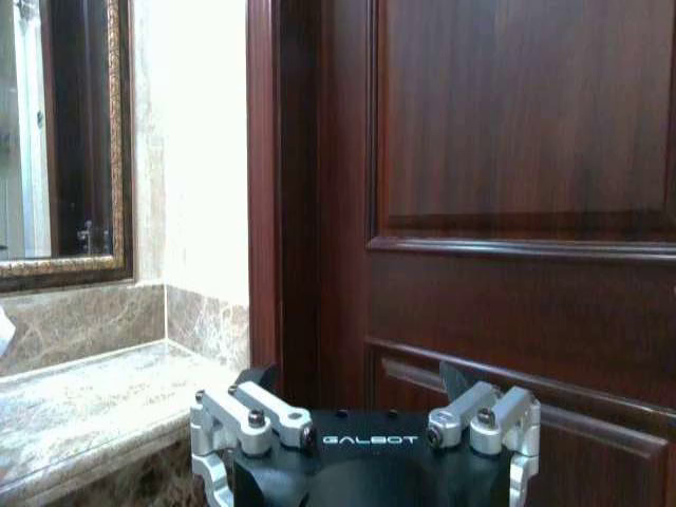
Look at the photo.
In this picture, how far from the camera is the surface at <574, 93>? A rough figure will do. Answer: 42 cm.
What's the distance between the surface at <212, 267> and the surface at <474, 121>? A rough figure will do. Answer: approx 61 cm
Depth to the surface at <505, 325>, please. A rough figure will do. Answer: Depth: 49 cm.
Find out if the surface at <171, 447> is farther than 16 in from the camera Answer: yes
